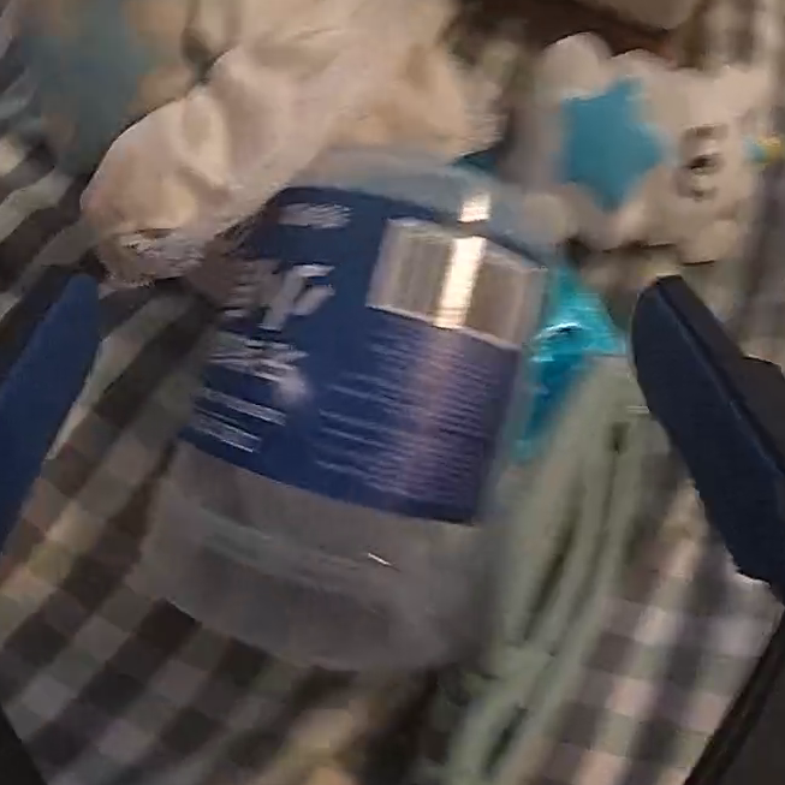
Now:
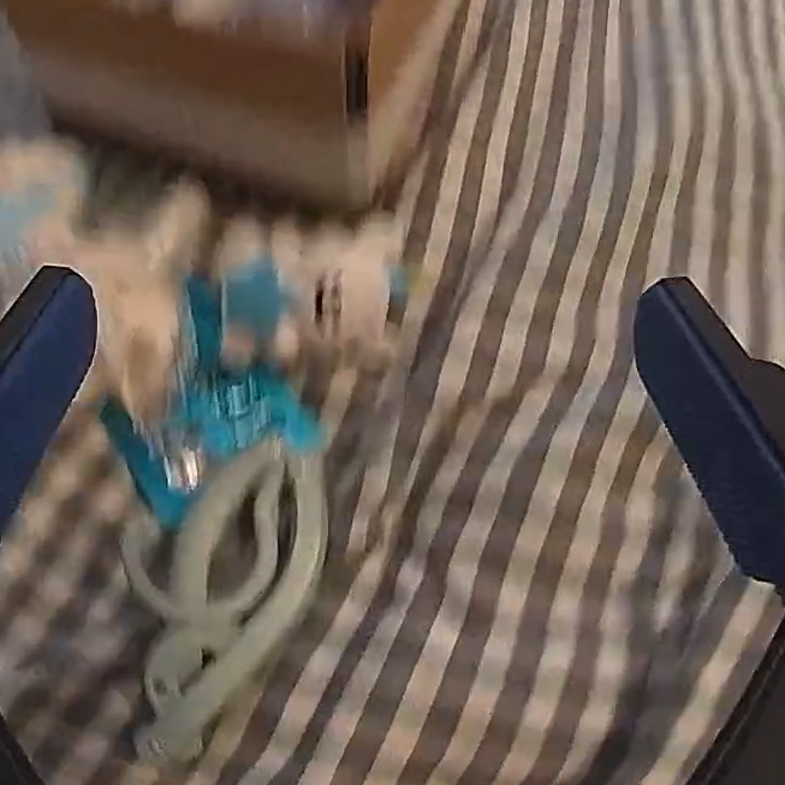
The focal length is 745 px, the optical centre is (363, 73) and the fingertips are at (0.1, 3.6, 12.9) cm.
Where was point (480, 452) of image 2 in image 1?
out of view
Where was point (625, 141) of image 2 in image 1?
out of view
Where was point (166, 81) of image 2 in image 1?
out of view
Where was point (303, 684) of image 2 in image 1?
[600, 730]
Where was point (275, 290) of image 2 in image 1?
[631, 122]
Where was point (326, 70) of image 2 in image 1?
out of view
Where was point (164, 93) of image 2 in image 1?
out of view
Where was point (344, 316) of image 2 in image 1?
[722, 174]
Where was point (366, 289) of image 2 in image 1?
[738, 145]
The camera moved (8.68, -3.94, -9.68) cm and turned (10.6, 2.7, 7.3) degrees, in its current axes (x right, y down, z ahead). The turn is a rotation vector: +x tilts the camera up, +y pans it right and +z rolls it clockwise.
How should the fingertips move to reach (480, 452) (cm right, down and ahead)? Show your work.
In image 1: out of view, so can't triangulate
Estimated depth ≈ 23.7 cm
Right of the camera ≈ 4.1 cm
Down from the camera ≈ 13.4 cm
From the fingertips = (right, down, depth) - fingertips = (4.1, 13.4, 23.7) - (0.1, 3.6, 12.9) = (4.0, 9.8, 10.8) cm
If I closed now, would that point be between the fingertips? no
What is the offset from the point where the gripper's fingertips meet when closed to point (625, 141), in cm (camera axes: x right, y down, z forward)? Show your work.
In image 1: out of view, so can't triangulate
Estimated depth ≈ 32.7 cm
Right of the camera ≈ 12.1 cm
Down from the camera ≈ 3.1 cm
From the fingertips = (right, down, depth) - fingertips = (12.1, 3.1, 32.7) - (0.1, 3.6, 12.9) = (12.0, -0.5, 19.8) cm
If I closed now, would that point be between the fingertips? no
